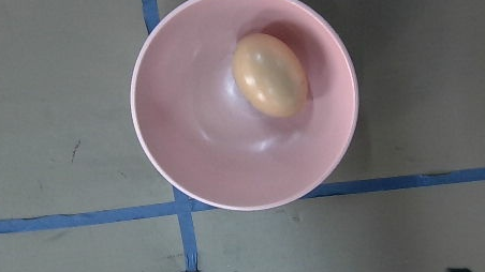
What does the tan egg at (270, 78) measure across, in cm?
Approximately 4.1 cm.
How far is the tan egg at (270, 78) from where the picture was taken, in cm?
Estimated at 31.0 cm.
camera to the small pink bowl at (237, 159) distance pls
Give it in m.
0.338 m from the camera.
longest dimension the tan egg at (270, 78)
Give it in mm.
It comes to about 58 mm.
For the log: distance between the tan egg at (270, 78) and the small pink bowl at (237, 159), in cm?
roughly 6.4 cm
